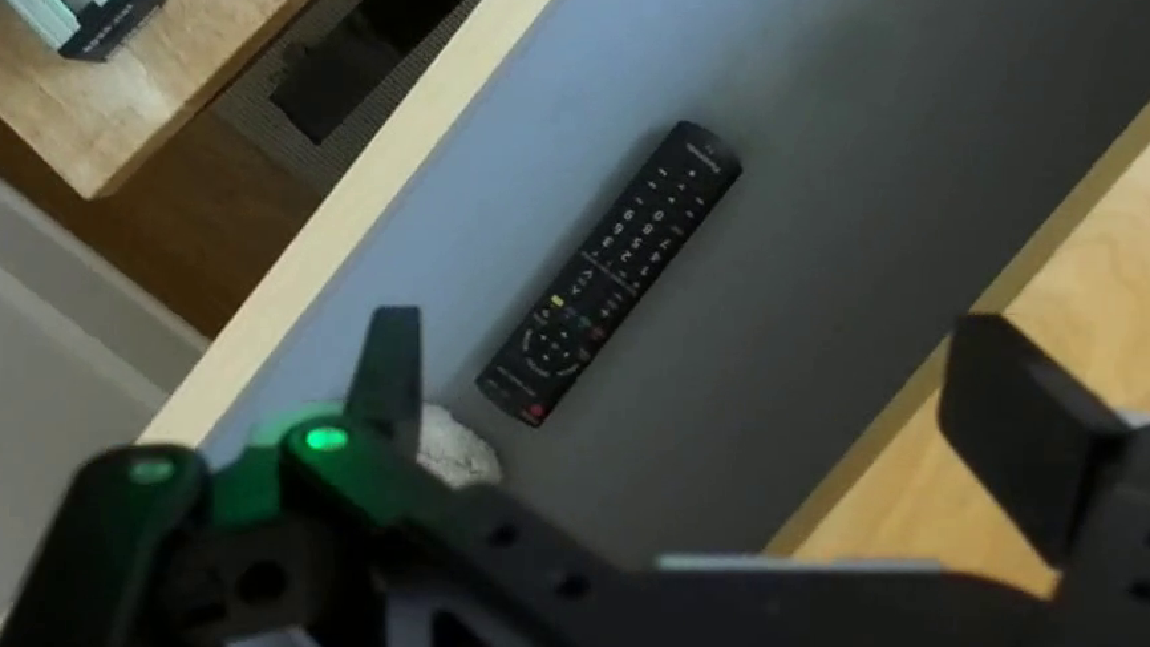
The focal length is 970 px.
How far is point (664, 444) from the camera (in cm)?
63.8
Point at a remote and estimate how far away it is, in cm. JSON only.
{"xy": [677, 189], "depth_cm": 58.6}
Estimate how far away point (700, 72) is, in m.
0.603
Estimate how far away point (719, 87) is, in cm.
60.5
